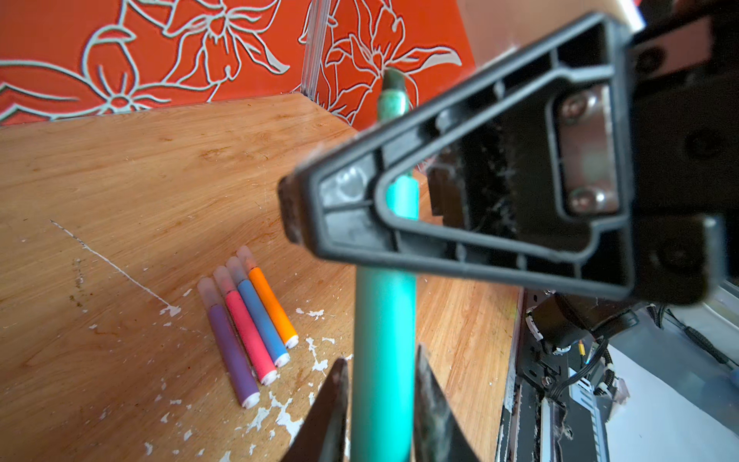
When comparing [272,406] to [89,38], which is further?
[89,38]

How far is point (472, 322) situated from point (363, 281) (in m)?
0.371

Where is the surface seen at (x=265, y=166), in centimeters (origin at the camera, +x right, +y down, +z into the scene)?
(-19.9, -9.5, 46.9)

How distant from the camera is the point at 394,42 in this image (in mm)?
638

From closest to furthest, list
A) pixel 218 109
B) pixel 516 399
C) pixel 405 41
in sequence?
pixel 516 399, pixel 218 109, pixel 405 41

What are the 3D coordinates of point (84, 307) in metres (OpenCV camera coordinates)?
(-0.271, 0.074, 0.241)

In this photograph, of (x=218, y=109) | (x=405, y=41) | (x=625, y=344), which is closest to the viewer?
(x=625, y=344)

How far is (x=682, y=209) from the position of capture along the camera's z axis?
64mm

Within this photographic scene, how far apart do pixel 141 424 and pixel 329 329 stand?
0.167m

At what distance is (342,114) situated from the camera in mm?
795

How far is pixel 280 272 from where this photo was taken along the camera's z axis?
333 millimetres

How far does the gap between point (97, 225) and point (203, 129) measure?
0.246 metres

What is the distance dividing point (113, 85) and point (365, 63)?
523 mm

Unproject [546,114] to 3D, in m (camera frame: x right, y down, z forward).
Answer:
(0.043, -0.025, 0.065)

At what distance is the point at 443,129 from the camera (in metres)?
0.060

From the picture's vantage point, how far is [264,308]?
285 millimetres

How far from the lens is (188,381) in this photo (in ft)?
0.752

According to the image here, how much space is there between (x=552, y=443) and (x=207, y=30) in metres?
0.823

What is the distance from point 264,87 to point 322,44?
204mm

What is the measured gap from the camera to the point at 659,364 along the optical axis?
455 mm

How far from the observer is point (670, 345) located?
0.504 meters

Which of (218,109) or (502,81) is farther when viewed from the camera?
(218,109)

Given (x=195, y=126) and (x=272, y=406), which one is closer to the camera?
(x=272, y=406)
